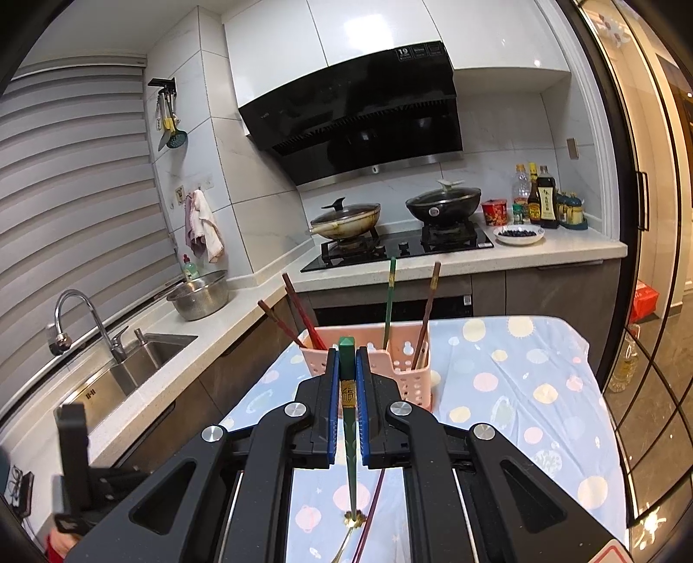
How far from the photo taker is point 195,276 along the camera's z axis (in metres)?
1.108

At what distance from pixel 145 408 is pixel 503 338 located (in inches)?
31.28

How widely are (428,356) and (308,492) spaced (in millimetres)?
260

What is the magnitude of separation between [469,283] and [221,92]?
1.275 m

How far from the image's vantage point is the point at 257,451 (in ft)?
0.193

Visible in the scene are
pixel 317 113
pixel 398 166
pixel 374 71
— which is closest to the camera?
pixel 374 71

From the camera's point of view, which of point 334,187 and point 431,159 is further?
point 334,187

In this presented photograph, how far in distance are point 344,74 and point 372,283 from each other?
2.647ft

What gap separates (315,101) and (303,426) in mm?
1139

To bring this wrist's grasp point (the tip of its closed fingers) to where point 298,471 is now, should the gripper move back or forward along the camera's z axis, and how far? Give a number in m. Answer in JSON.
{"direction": "forward", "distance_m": 0.198}

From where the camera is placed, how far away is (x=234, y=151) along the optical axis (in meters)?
0.956

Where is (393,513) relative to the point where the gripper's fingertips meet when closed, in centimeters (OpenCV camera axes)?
(5.4, 23.4, 11.1)

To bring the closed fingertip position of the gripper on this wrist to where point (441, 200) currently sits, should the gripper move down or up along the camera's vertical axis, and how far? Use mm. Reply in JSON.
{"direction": "up", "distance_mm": 362}

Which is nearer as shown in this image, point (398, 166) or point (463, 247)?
point (463, 247)

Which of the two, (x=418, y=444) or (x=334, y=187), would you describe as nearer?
(x=418, y=444)

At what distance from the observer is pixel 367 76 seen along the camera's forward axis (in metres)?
0.767

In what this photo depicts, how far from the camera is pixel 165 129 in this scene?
0.781 m

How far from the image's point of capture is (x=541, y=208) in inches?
34.31

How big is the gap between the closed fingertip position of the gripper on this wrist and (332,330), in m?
0.295

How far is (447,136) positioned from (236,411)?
1.273 metres

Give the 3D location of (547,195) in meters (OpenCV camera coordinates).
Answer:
(0.811, -0.391, 0.818)

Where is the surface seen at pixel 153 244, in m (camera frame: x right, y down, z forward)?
(-0.931, -0.224, 1.026)

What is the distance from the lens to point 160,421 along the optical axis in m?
0.458

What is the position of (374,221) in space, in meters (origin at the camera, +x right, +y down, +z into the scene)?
(0.111, -0.297, 1.124)

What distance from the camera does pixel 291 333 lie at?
0.376m

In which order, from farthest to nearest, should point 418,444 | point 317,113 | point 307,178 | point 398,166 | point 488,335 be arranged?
point 307,178 → point 398,166 → point 317,113 → point 488,335 → point 418,444

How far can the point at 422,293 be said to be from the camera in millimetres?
874
